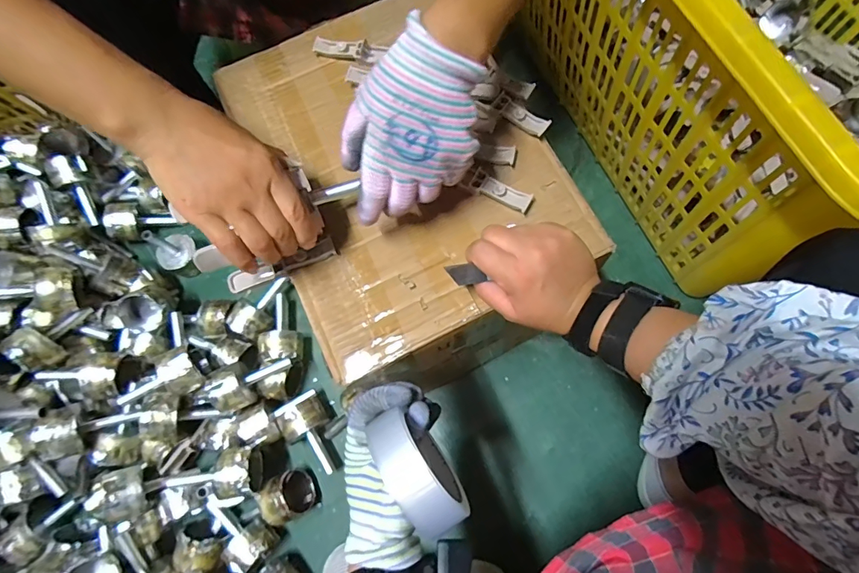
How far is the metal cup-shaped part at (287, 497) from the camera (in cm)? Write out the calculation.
Edges: (260, 513), (315, 479)
Physical size ≈ 8.9 cm
Size in pixels = sqrt((315 - 260)^2 + (513 - 479)^2) = 65 px
Focal length ≈ 440 px
Depth = focal length * physical size / size in pixels = 440 * 8.9 / 65 = 60.2 cm
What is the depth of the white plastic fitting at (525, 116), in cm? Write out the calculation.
Edges: (496, 99), (546, 130)
Physical size ≈ 5.8 cm
Size in pixels = sqrt((546 - 496)^2 + (130 - 99)^2) = 59 px
Depth = focal length * physical size / size in pixels = 440 * 5.8 / 59 = 43.3 cm
